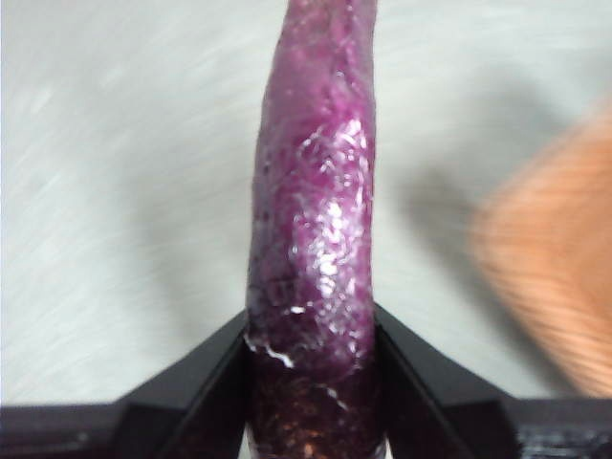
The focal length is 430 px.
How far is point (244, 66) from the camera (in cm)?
44.0
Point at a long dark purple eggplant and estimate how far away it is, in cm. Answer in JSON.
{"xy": [309, 337], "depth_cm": 9.3}
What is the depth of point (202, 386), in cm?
8.4
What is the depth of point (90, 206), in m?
0.376
